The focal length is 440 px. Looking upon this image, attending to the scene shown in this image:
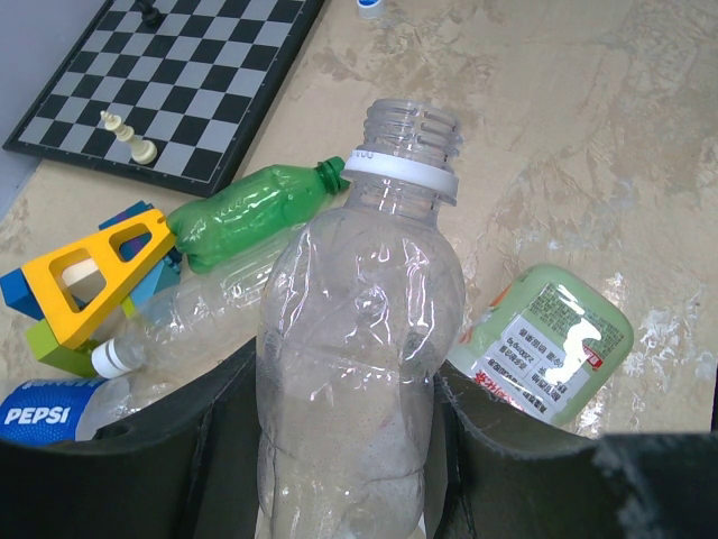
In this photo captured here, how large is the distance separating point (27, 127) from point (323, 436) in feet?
2.02

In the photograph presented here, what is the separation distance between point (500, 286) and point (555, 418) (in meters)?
0.13

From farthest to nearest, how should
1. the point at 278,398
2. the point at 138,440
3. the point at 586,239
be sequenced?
the point at 586,239 → the point at 278,398 → the point at 138,440

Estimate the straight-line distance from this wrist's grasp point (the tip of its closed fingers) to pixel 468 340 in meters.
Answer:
0.14

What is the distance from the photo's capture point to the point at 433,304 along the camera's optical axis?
10.1 centimetres

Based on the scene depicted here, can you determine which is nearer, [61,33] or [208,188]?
[208,188]

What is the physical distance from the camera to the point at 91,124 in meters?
0.49

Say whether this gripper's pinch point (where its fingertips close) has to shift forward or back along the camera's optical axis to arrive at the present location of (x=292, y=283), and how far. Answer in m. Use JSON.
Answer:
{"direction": "back", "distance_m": 0.042}

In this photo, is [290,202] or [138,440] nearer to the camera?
[138,440]

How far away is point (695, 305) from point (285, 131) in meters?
0.39

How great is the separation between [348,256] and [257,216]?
10.96 inches

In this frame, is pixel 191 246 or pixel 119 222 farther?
pixel 119 222

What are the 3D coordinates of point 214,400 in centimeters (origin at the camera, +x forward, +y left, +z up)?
(9.0, 3.1, -2.6)

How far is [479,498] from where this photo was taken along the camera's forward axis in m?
0.06

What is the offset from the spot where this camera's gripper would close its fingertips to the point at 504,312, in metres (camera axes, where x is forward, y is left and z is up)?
(0.118, -0.092, 0.000)

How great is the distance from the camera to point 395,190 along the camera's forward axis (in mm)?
107

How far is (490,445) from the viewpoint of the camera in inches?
2.45

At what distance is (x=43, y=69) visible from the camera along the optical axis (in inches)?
21.16

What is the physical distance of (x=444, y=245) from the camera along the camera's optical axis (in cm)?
11.0

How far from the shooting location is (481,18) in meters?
0.46

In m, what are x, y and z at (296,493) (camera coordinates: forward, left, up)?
(0.100, 0.016, -0.050)

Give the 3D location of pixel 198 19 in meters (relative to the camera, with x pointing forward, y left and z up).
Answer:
(0.521, 0.203, 0.305)

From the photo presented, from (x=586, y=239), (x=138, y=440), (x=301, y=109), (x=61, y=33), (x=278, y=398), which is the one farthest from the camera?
(x=61, y=33)

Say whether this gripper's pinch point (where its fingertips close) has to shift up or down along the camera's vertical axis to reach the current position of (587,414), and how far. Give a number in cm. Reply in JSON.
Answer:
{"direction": "down", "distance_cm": 7.5}

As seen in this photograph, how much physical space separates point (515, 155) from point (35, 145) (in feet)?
1.75

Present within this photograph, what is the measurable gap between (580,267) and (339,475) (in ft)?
1.00

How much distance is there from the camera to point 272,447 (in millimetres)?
103
